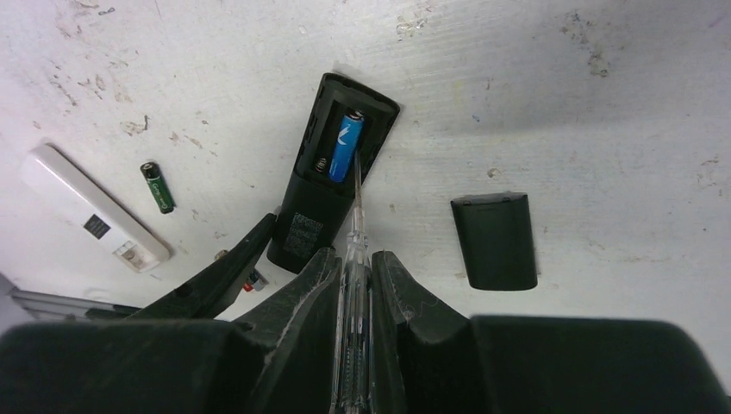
**Give me the depth of the blue battery seen at 345,147. Answer in millimeters. Leave out the unit.**
190

**How broad is the black battery cover (millimeters)? Leave out the unit.**
39

**How far from the camera would you say the white remote is (millimeters)? Leave out the unit.**
309

**In terms of depth, which comes first from the camera: the black battery cover or the dark battery seen at 158,187?**
black battery cover

